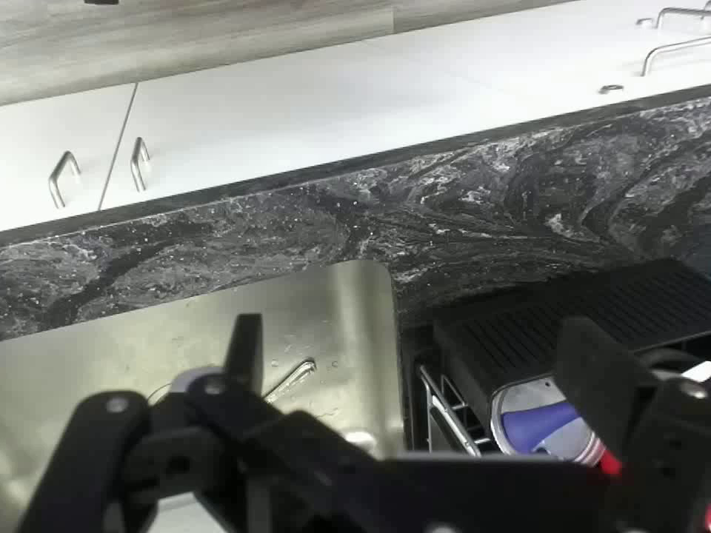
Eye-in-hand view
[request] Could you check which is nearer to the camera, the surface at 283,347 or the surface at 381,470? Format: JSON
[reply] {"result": "surface at 381,470"}
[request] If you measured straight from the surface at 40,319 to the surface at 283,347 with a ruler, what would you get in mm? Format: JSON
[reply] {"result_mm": 315}
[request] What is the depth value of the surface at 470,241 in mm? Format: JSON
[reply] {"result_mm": 544}
